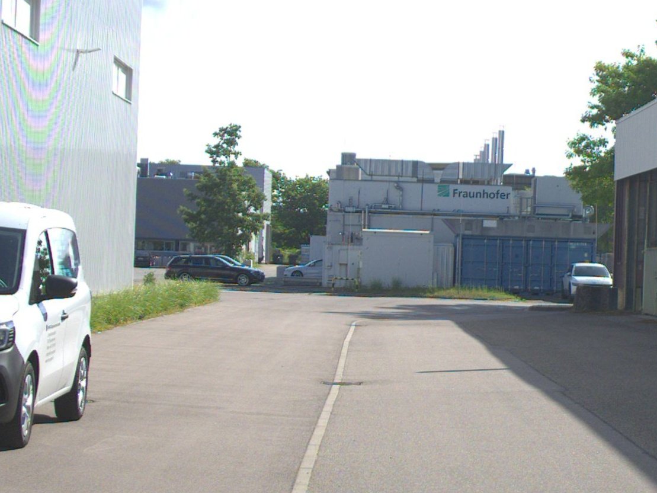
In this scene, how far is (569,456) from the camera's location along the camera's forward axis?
604 inches

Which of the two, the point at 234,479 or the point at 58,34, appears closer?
the point at 234,479

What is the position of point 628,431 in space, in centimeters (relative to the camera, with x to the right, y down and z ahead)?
(259, 159, 1741)

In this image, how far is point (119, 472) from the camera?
13568 mm

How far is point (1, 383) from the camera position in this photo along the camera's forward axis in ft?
45.9

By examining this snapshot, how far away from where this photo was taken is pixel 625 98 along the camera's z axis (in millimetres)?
67494

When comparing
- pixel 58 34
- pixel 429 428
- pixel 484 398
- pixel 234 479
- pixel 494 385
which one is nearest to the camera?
pixel 234 479

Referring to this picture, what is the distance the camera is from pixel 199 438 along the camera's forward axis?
16359 millimetres

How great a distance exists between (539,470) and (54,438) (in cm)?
386

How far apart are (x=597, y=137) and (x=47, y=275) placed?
57.1 metres

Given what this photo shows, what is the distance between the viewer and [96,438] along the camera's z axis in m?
15.9

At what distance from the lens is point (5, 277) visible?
54.1 feet

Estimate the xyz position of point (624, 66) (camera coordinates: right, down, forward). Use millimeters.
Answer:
(10304, -6209, 70384)

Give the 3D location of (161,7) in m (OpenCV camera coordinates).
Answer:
(-4.96, -7.04, 60.75)

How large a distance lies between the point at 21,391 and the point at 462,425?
5.33 metres

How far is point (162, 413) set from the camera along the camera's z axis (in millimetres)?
18583

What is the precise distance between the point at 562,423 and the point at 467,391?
522cm

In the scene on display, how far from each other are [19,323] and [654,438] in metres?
5.56

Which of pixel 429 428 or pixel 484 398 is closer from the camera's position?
pixel 429 428

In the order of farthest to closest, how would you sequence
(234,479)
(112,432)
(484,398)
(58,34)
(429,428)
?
1. (58,34)
2. (484,398)
3. (429,428)
4. (112,432)
5. (234,479)

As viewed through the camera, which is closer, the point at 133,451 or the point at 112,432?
the point at 133,451

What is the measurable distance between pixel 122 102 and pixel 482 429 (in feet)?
120

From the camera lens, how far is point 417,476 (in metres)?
14.0
